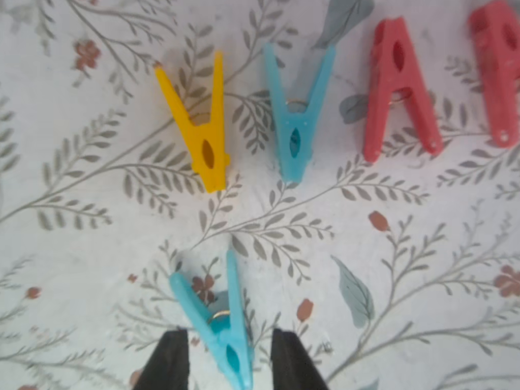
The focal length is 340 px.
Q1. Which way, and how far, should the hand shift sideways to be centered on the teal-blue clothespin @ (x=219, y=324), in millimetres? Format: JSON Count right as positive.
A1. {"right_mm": -5}

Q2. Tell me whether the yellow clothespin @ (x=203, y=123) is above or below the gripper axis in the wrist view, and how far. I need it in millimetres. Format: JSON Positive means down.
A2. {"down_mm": -32}

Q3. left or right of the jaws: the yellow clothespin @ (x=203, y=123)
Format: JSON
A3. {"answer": "left"}

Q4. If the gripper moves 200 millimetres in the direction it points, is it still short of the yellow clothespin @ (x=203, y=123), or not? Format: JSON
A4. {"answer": false}

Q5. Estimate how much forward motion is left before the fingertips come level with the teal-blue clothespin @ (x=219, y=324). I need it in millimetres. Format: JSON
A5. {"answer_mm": 44}

